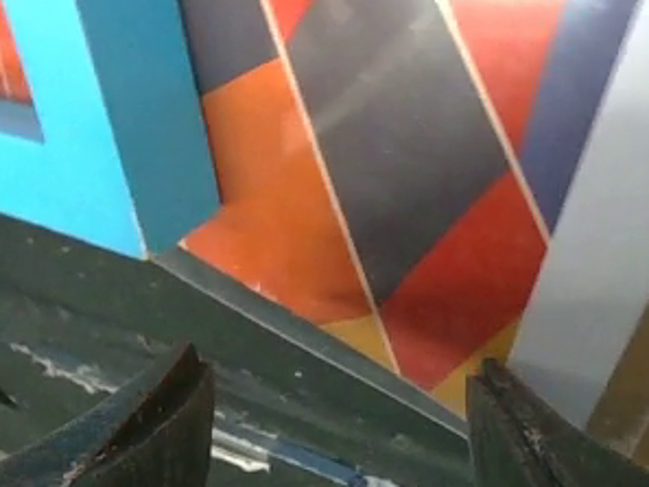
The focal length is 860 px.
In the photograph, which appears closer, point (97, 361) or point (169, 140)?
point (169, 140)

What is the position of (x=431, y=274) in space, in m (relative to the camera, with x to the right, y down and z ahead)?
(0.018, 0.005, 0.146)

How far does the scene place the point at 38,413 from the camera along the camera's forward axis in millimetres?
285

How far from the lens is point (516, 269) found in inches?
5.28

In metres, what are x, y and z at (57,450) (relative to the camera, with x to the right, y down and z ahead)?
(-0.032, 0.025, 0.102)

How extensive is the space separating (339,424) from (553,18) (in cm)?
10.7

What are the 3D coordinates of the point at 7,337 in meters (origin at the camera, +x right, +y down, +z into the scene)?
(-0.099, 0.029, 0.271)

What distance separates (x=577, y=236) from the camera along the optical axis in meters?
0.124

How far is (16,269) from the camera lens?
24.8cm

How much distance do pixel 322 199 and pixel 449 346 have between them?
0.113 ft

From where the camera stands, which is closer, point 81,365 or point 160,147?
point 160,147

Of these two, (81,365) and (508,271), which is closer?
(508,271)

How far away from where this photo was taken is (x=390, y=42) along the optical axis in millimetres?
127

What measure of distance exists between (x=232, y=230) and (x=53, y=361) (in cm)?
11.3

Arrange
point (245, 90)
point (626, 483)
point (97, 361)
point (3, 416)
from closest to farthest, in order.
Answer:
point (626, 483) < point (245, 90) < point (97, 361) < point (3, 416)

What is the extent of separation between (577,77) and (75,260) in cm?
15.2

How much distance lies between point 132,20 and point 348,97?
0.039 meters

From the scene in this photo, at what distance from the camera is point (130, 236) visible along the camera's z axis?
0.526ft

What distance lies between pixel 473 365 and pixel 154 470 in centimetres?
6.4

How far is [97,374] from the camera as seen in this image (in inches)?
9.71

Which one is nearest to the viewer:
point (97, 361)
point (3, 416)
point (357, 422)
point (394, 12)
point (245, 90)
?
point (394, 12)

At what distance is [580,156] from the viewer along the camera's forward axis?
4.62 inches

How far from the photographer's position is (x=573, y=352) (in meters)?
0.135
